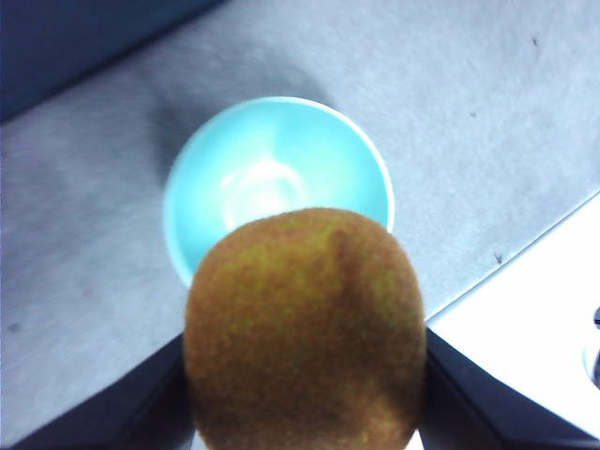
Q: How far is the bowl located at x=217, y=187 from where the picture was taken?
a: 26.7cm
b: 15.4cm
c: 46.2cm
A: a
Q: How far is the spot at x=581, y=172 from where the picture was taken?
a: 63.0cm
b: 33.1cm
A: b
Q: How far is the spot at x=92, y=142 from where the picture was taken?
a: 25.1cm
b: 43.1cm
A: a
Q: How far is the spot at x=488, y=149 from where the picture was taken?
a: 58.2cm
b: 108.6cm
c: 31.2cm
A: c
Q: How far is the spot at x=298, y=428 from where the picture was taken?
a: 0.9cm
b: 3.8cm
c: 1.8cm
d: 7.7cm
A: d
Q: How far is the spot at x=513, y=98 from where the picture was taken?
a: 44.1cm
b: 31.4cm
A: b
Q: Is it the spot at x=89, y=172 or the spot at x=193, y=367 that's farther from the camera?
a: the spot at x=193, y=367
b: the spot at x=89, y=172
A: b
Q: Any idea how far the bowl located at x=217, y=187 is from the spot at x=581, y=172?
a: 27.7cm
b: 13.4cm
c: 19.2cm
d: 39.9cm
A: a
